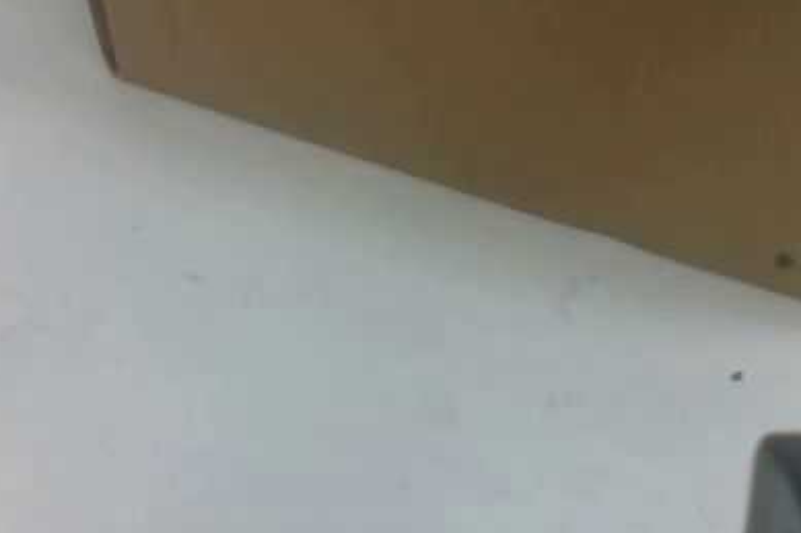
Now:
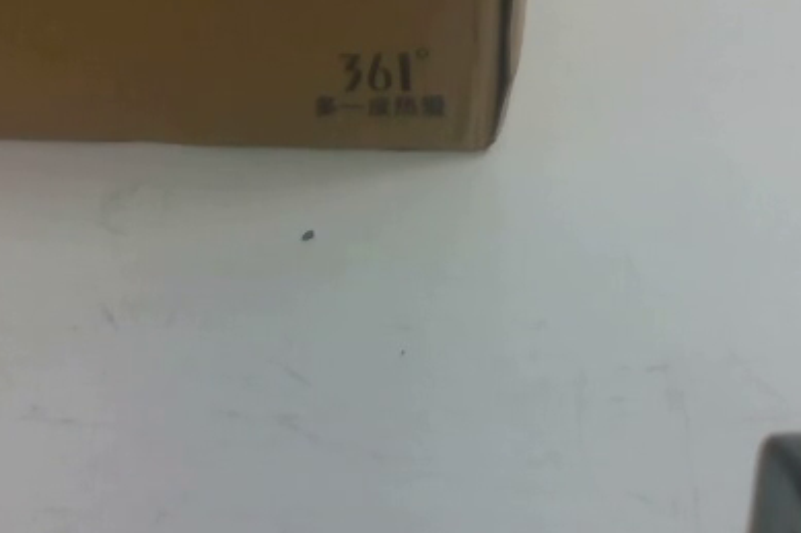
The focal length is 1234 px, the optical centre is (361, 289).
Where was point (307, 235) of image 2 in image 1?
[736, 376]
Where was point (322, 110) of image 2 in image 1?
[780, 263]
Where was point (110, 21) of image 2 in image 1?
[614, 143]
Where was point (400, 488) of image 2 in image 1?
out of view
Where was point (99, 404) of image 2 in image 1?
[536, 485]
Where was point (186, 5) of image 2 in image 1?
[687, 152]
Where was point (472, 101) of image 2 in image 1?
out of view
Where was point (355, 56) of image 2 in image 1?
out of view
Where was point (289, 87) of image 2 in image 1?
[755, 236]
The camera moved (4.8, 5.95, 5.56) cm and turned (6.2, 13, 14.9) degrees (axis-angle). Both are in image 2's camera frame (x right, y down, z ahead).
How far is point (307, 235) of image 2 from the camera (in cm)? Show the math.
Match in image 1: (736, 376)
Lens distortion: small
Corrected for the turn = (736, 376) rotated by (-6.2, -13, -14.9) degrees = (476, 443)
Disparity in y = 443 - 235 = 208 px
Pixels from centre = 443 - 289 = 154 px
Depth = (focal length * move down - pixels from centre * move ahead) / disparity = (1234 * 5.95 - 154 * 5.56) / 208 = (7342.3 - 856.24) / 208 = 6486.06 / 208 = 31.2 cm
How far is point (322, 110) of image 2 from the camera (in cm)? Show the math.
Match in image 1: (780, 263)
Lens distortion: small
Corrected for the turn = (780, 263) rotated by (-6.2, -13, -14.9) degrees = (485, 327)
Disparity in y = 327 - 110 = 217 px
Pixels from centre = 327 - 289 = 38 px
Depth = (focal length * move down - pixels from centre * move ahead) / disparity = (1234 * 5.95 - 38 * 5.56) / 217 = (7342.3 - 211.28) / 217 = 7131.02 / 217 = 32.9 cm
